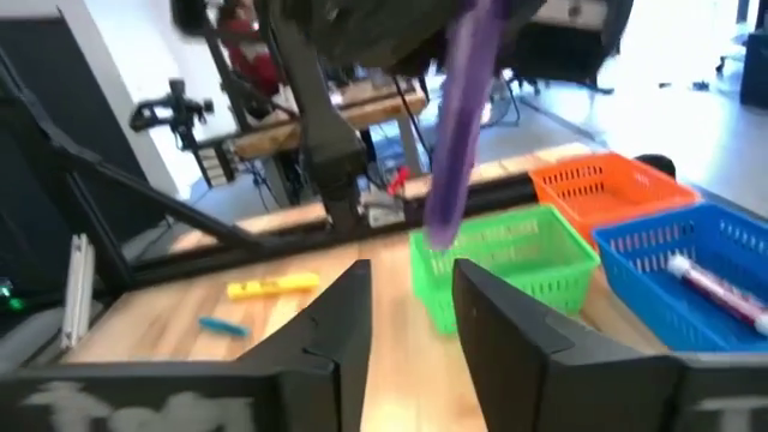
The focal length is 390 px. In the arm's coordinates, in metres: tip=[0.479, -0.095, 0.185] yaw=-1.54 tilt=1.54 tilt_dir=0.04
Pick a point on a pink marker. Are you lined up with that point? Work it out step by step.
Pink marker: at (737, 301)
Going straight down, the gripper lands: below the picture
Error right in the picture ≈ 0.217 m
Error up in the picture ≈ 0.147 m
Picture right, in the arm's axes = (cos(yaw), sin(yaw)) = (cos(-1.54), sin(-1.54)) = (0.031, -1.000)
Picture up, in the arm's axes = (-sin(yaw), cos(yaw)) = (1.000, 0.031)
Move = error right · picture right + error up · picture up = 0.217 · (0.031, -1.000) + 0.147 · (1.000, 0.031) = (0.154, -0.212) m
Goal = tip + move = (0.479, -0.095) + (0.154, -0.212) = (0.633, -0.307) m
Distance to move = √(0.154² + (-0.212)²) = 0.262 m
Lined up (within 0.02 m)? 0.262 ≥ 0.02, so no
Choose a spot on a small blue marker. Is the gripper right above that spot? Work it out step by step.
Small blue marker: at (214, 324)
Going straight down, the gripper lands: below the picture
Error right in the picture ≈ -0.257 m
Error up in the picture ≈ 0.271 m
Picture right, in the arm's axes = (cos(yaw), sin(yaw)) = (cos(-1.54), sin(-1.54)) = (0.031, -1.000)
Picture up, in the arm's axes = (-sin(yaw), cos(yaw)) = (1.000, 0.031)
Move = error right · picture right + error up · picture up = -0.257 · (0.031, -1.000) + 0.271 · (1.000, 0.031) = (0.263, 0.265) m
Goal = tip + move = (0.479, -0.095) + (0.263, 0.265) = (0.742, 0.170) m
Distance to move = √(0.263² + 0.265²) = 0.373 m
Lined up (within 0.02 m)? 0.373 ≥ 0.02, so no
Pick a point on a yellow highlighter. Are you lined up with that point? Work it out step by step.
Yellow highlighter: at (300, 281)
Going straight down, the gripper lands: below the picture
Error right in the picture ≈ -0.159 m
Error up in the picture ≈ 0.319 m
Picture right, in the arm's axes = (cos(yaw), sin(yaw)) = (cos(-1.54), sin(-1.54)) = (0.031, -1.000)
Picture up, in the arm's axes = (-sin(yaw), cos(yaw)) = (1.000, 0.031)
Move = error right · picture right + error up · picture up = -0.159 · (0.031, -1.000) + 0.319 · (1.000, 0.031) = (0.314, 0.169) m
Goal = tip + move = (0.479, -0.095) + (0.314, 0.169) = (0.793, 0.074) m
Distance to move = √(0.314² + 0.169²) = 0.357 m
Lined up (within 0.02 m)? 0.357 ≥ 0.02, so no
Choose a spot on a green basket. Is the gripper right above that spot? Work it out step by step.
Green basket: at (523, 244)
Going straight down, the gripper lands: below the picture
Error right in the picture ≈ 0.102 m
Error up in the picture ≈ 0.279 m
Picture right, in the arm's axes = (cos(yaw), sin(yaw)) = (cos(-1.54), sin(-1.54)) = (0.031, -1.000)
Picture up, in the arm's axes = (-sin(yaw), cos(yaw)) = (1.000, 0.031)
Move = error right · picture right + error up · picture up = 0.102 · (0.031, -1.000) + 0.279 · (1.000, 0.031) = (0.282, -0.093) m
Goal = tip + move = (0.479, -0.095) + (0.282, -0.093) = (0.761, -0.188) m
Distance to move = √(0.282² + (-0.093)²) = 0.297 m
Lined up (within 0.02 m)? 0.297 ≥ 0.02, so no
